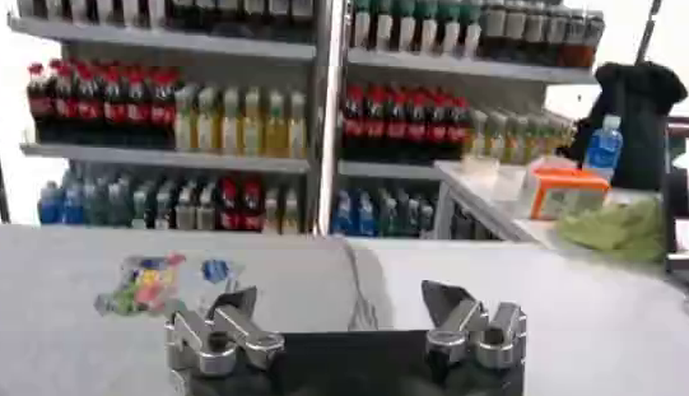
what depth is pixel (680, 155) at
Round it.
=> around 2 ft
What distance is pixel (201, 15) from the camera at? Round it.
=> around 4 ft
Find the distance between pixel (344, 218) and the camera. Round it.
=> around 5 ft
